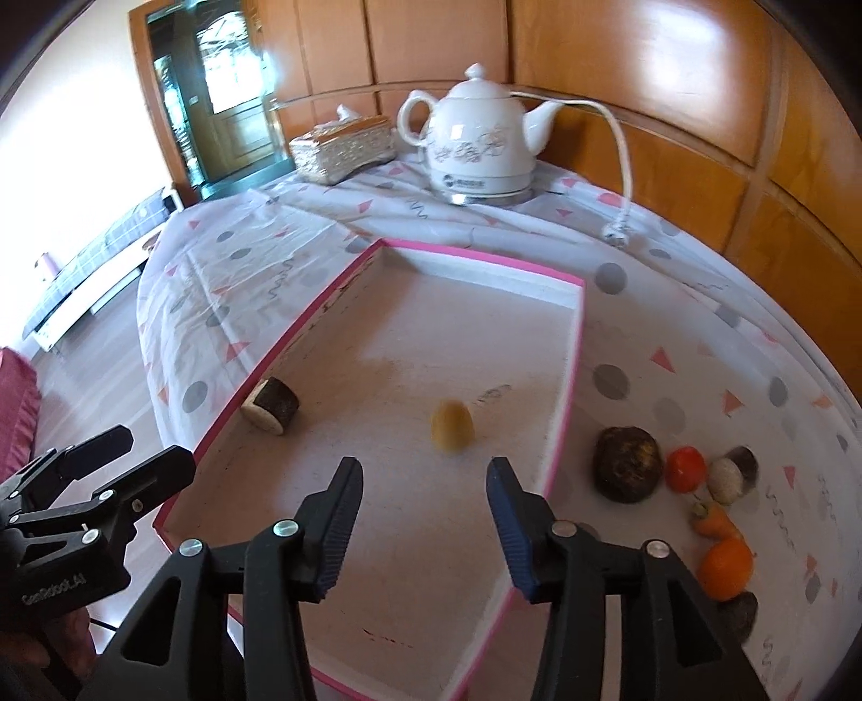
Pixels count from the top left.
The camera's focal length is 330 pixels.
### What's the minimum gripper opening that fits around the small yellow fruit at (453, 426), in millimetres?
Close to 23 mm.

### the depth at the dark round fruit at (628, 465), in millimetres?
About 151 mm.

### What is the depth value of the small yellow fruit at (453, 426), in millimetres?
Depth: 176 mm.

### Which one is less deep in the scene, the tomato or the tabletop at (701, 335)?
The tomato, it seems.

